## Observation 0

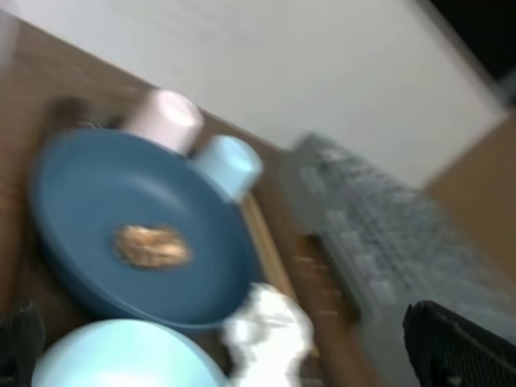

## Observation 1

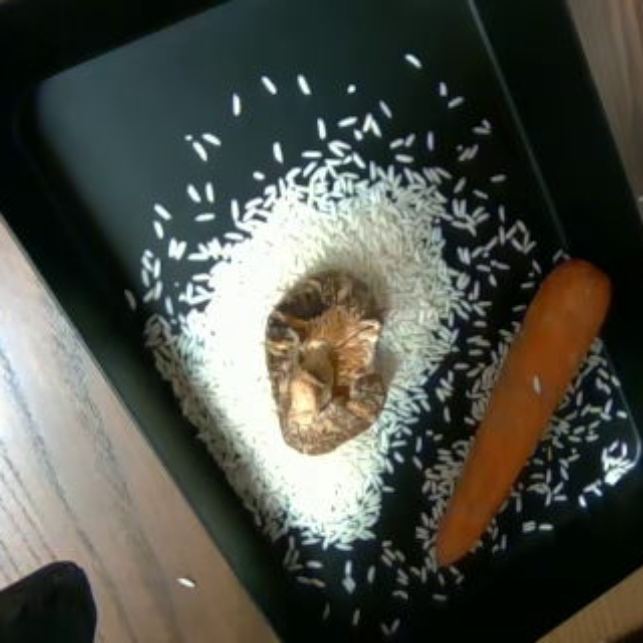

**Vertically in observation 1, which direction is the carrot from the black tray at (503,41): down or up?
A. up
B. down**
B

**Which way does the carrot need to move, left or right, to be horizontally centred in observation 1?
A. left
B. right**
A

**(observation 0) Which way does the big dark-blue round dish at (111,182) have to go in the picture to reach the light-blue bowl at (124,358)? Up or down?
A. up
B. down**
B

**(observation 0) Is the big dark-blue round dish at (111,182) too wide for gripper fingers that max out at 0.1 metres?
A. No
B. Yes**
B

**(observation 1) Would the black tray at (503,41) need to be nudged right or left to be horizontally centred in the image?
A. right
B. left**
B

